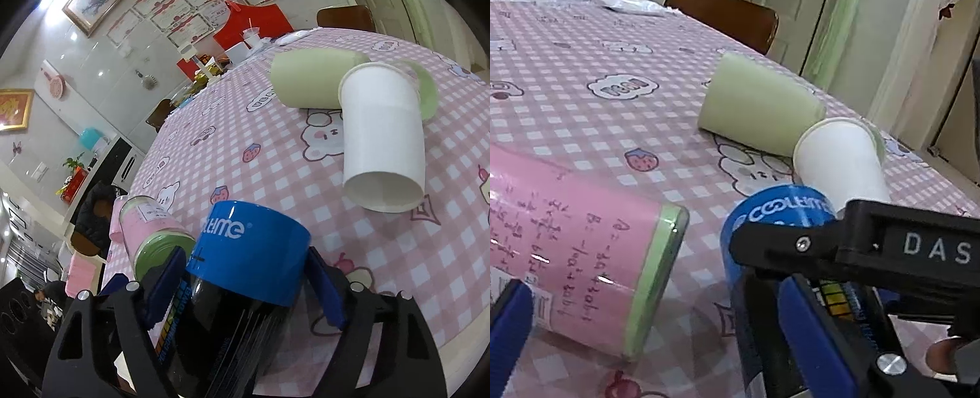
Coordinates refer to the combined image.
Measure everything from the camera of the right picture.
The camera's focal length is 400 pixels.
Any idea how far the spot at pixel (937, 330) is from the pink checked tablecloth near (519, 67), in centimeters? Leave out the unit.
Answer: 46
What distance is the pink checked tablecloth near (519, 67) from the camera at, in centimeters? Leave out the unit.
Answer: 38
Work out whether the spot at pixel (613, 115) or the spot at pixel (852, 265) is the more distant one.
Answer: spot at pixel (613, 115)
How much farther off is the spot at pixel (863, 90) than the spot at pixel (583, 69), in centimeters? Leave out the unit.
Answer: 185
